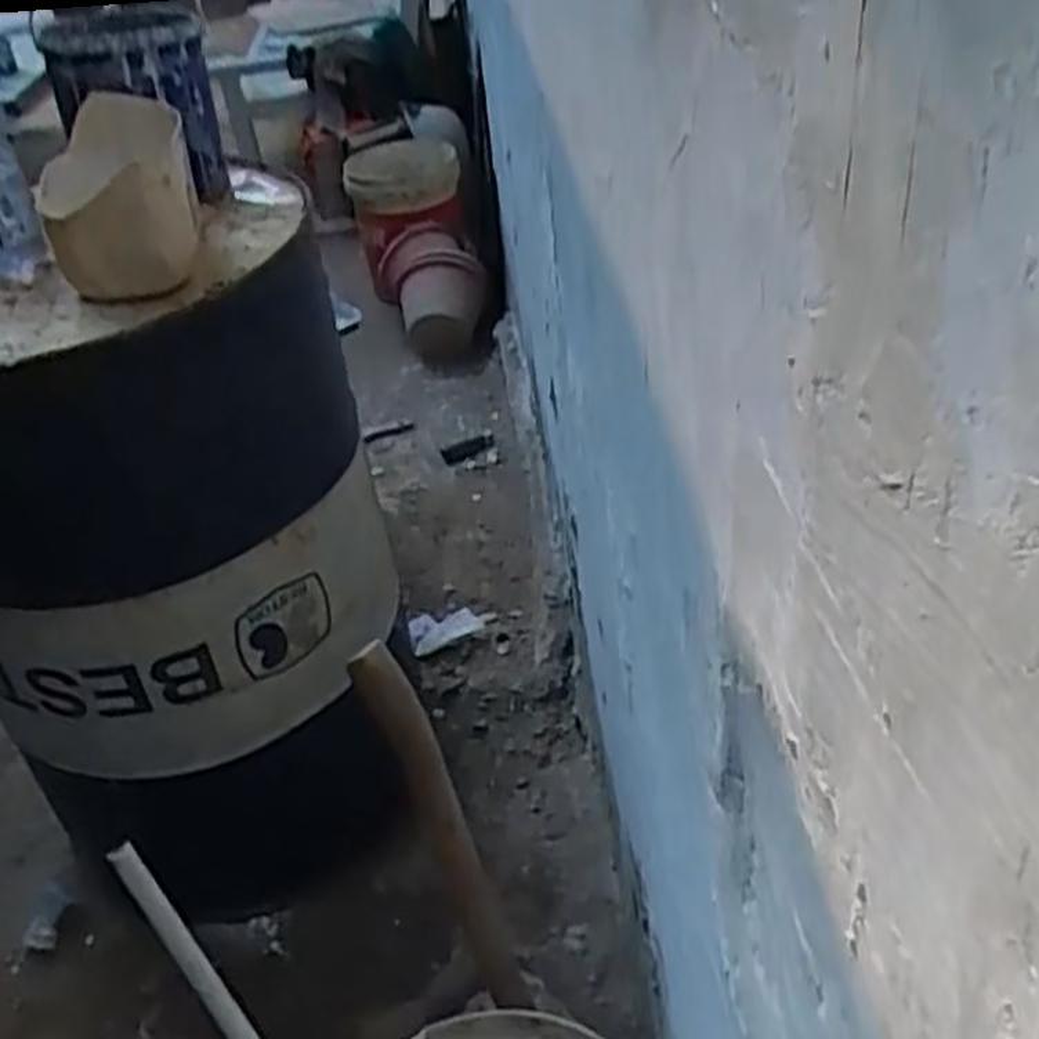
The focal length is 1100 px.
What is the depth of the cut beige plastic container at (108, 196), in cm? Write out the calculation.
Edges: (113, 92), (113, 302)
Physical span ≈ 21.9 cm
Span in pixels = 302 − 92 = 210 px
Depth = focal length × physical span ÷ span in pixels = 1100 × 21.9 ÷ 210 = 114.7 cm
